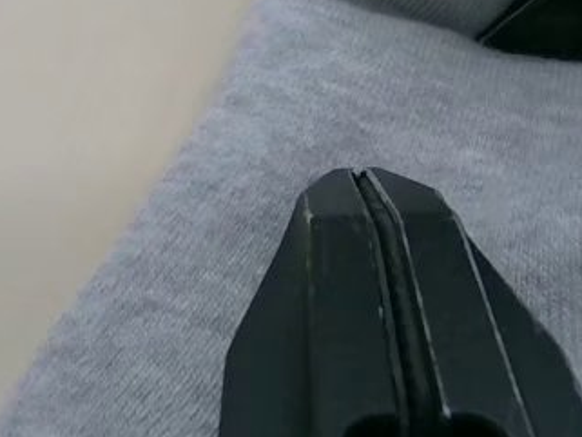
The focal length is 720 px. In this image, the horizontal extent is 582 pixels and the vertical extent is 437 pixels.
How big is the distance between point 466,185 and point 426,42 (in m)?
0.029

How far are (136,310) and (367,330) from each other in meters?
0.033

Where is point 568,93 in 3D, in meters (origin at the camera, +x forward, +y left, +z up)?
(0.114, -0.045, 0.020)

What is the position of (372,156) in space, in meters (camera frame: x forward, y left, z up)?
(0.103, -0.012, 0.009)

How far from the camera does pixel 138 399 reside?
0.080 meters

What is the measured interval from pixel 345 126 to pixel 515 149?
26 millimetres

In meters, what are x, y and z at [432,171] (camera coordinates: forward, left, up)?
(0.103, -0.020, 0.007)

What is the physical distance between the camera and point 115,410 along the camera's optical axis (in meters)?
0.079

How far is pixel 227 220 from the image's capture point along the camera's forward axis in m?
0.095

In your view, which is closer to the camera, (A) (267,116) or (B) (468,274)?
(B) (468,274)

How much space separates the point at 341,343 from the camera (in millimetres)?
63

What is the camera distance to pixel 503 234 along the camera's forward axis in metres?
0.096

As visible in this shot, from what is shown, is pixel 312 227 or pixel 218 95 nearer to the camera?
pixel 312 227

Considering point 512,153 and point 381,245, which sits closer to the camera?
point 381,245

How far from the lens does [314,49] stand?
11.3 cm

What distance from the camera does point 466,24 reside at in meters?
0.119

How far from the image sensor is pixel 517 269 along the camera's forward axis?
0.302ft

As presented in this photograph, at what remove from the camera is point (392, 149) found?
0.104 metres

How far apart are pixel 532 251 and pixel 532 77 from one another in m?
0.037

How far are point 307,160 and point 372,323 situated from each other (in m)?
0.040

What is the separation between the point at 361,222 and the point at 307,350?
17mm
